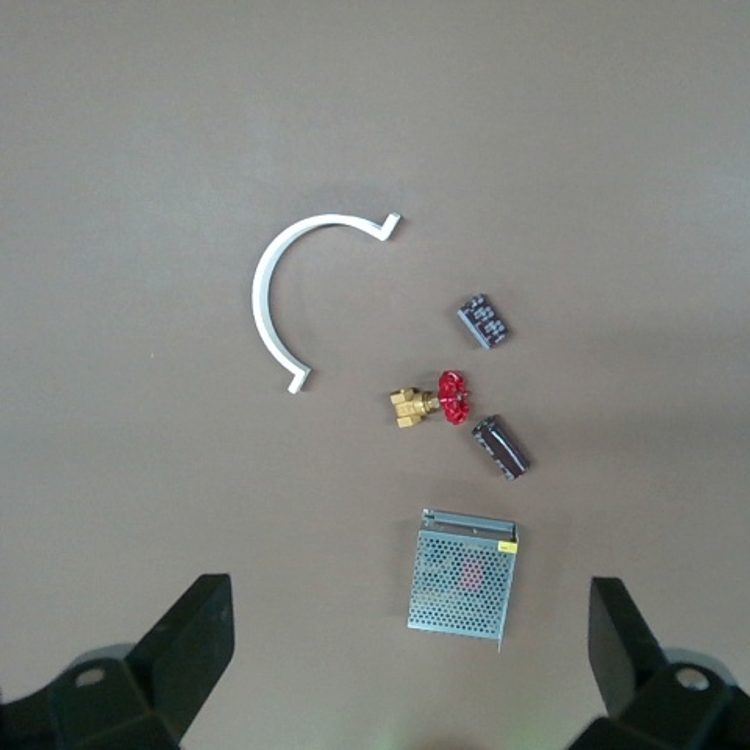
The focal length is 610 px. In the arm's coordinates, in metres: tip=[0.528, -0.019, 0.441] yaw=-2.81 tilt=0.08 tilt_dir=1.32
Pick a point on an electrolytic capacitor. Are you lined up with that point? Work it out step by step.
Electrolytic capacitor: pixel (500, 447)
Going straight down, the gripper lands at: (456, 379)
Error right in the image ≈ 0.041 m
Error up in the image ≈ -0.068 m
Image right, in the arm's axes = (cos(yaw), sin(yaw)) = (cos(-2.81), sin(-2.81)) = (-0.946, -0.326)
Image up, in the arm's axes = (-sin(yaw), cos(yaw)) = (0.326, -0.946)
Move = error right * image right + error up * image up = 0.041 * (-0.946, -0.326) + (-0.068) * (0.326, -0.946) = (-0.061, 0.051) m
Goal = tip + move = (0.528, -0.019) + (-0.061, 0.051) = (0.467, 0.032) m
Distance to move = sqrt((-0.061)^2 + 0.051^2) = 0.080 m
Lined up (within 0.02 m)? 0.080 >= 0.02, so no
